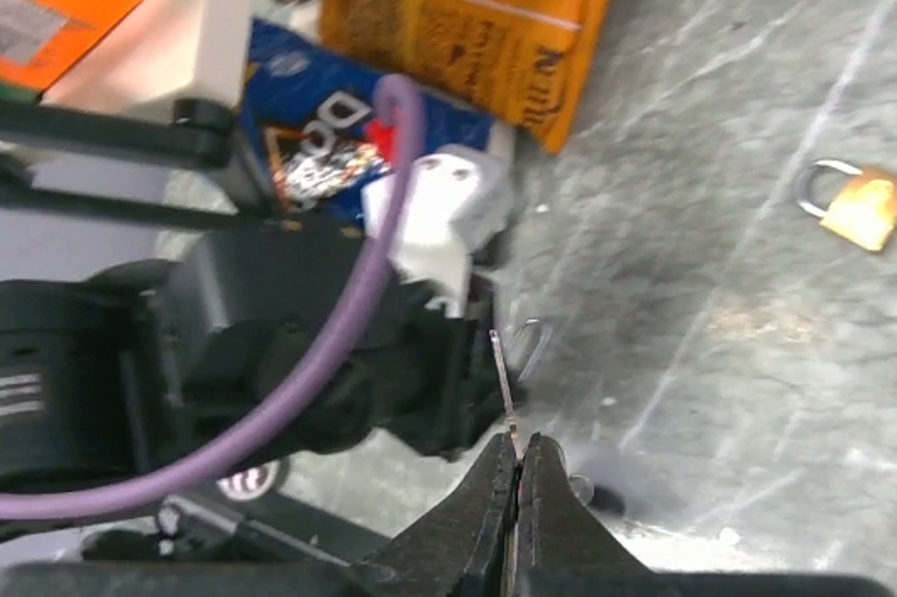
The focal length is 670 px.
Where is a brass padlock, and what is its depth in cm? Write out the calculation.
Position in the image: (874, 202)
Edges: (834, 231), (869, 167)
Span in pixels = √((869 - 834)² + (231 - 167)²) = 73 px
True span ≈ 3.6 cm
Depth = focal length · true span / span in pixels = 670 · 3.6 / 73 = 33.0 cm
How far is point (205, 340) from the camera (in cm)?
19.9
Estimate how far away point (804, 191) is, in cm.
36.4
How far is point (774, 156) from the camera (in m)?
0.38
